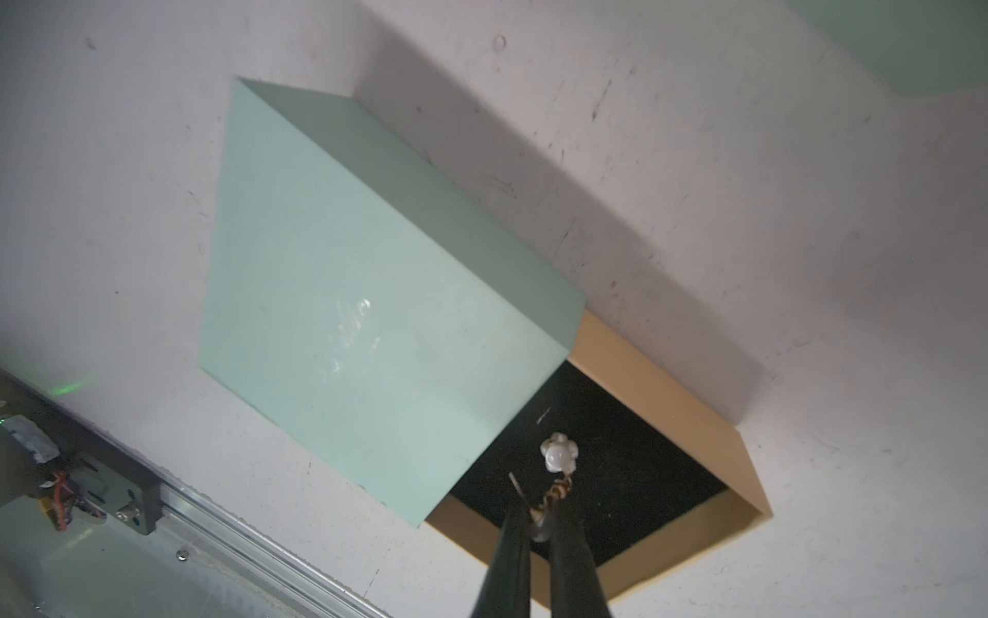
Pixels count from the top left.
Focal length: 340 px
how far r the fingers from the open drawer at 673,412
Roughly 2.0 inches
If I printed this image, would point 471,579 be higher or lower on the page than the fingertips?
Lower
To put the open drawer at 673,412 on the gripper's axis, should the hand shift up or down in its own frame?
Up
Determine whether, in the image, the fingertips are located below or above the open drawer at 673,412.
Below
